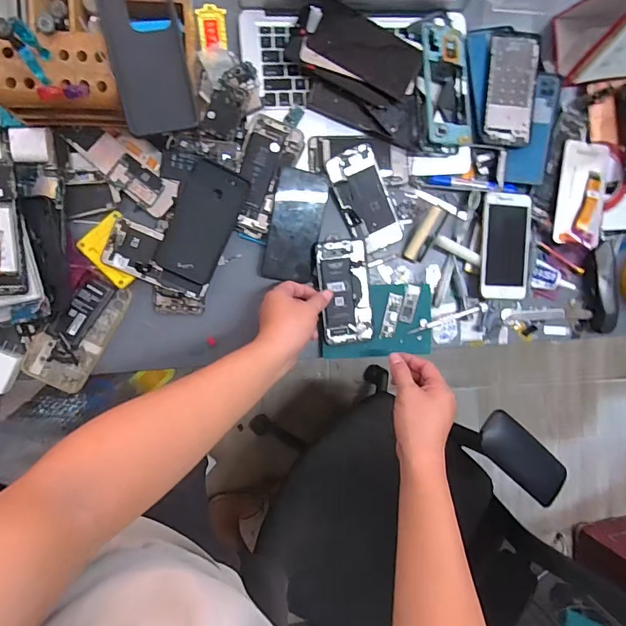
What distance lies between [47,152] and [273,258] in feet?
1.021

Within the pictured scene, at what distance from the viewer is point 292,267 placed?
59.9 centimetres

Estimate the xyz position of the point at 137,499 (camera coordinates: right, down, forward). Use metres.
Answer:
(-0.146, 0.156, 0.355)

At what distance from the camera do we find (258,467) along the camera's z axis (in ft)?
4.272

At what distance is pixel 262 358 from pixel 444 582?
0.925ft

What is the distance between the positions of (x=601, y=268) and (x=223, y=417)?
1.973 ft

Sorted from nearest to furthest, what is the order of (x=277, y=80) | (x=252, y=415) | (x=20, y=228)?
(x=20, y=228) < (x=277, y=80) < (x=252, y=415)

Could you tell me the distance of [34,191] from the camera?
53.2 cm

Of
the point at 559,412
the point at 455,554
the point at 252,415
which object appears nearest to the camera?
the point at 455,554

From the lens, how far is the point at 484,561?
3.232ft

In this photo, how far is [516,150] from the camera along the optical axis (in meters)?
0.628

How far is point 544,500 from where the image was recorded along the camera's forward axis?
2.681ft

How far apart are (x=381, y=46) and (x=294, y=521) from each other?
960 millimetres

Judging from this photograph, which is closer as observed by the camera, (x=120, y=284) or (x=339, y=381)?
(x=120, y=284)

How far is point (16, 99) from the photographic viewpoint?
18.27 inches

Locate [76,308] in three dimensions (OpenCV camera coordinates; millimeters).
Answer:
(-310, -6, 559)

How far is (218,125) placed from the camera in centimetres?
57.7

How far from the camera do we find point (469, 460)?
1.047 meters

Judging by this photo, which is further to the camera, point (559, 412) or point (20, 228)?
point (559, 412)

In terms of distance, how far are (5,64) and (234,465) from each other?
1.120 meters

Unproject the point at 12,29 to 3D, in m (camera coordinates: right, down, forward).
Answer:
(-0.282, -0.266, 0.400)

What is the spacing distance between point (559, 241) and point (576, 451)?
1171 mm
